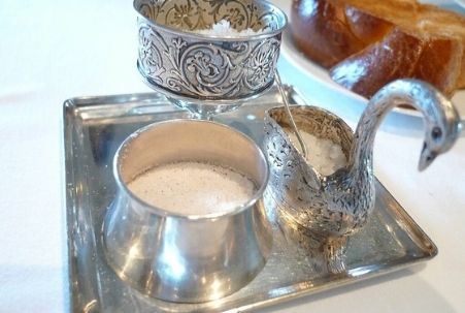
* **camera range to the spoon handle:** 25 cm
